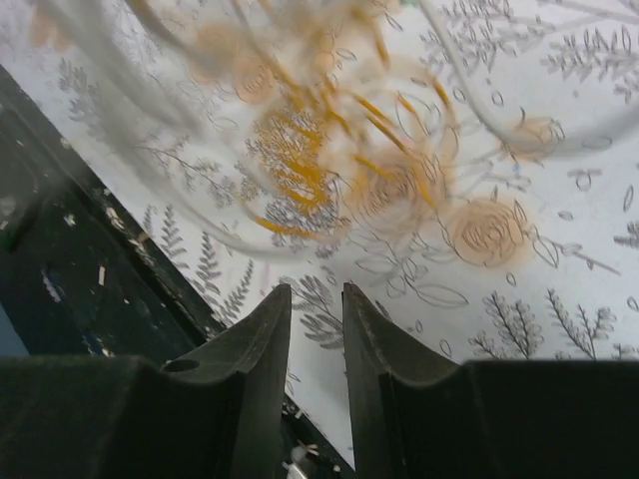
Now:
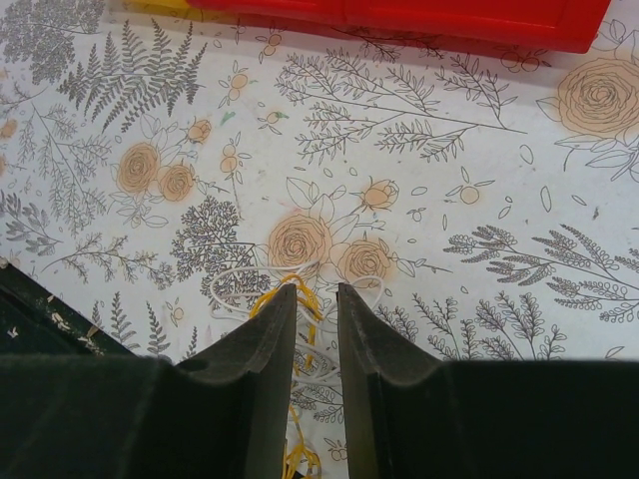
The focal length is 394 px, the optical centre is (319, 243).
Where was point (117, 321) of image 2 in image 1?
[168, 234]
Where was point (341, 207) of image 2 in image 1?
[469, 147]
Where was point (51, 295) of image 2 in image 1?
[106, 189]
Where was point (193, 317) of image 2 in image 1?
[250, 249]
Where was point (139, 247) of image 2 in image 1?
[201, 153]
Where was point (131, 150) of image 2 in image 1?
[207, 29]
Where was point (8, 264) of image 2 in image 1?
[69, 146]
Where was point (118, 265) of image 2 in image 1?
[176, 170]
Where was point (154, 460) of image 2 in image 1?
on the gripper
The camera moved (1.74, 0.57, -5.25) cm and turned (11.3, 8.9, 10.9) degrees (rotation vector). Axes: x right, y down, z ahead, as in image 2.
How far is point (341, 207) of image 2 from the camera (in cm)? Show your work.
Same point in image 1: (469, 147)
Lens distortion: small
Corrected for the turn = (469, 147) rotated by (-11.3, -8.9, -10.9) degrees = (387, 210)
Parallax in x = 387 − 341 = 46 px
Pixels from centre = 387 − 319 = 68 px
Depth = (focal length × move right − pixels from centre × move ahead) ÷ parallax = (394 × 1.74 − 68 × (-5.25)) ÷ 46 = (685.56 − (-357)) ÷ 46 = 1042.56 ÷ 46 = 22.7 cm
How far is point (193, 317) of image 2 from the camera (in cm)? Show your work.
Same point in image 1: (250, 249)
Lens distortion: small
Corrected for the turn = (250, 249) rotated by (-11.3, -8.9, -10.9) degrees = (192, 350)
Parallax in y = 350 − 317 = 33 px
Pixels from centre = 350 − 243 = 107 px
Depth = (focal length × move down − pixels from centre × move ahead) ÷ parallax = (394 × 0.57 − 107 × (-5.25)) ÷ 33 = (224.58 − (-561.75)) ÷ 33 = 786.33 ÷ 33 = 23.8 cm
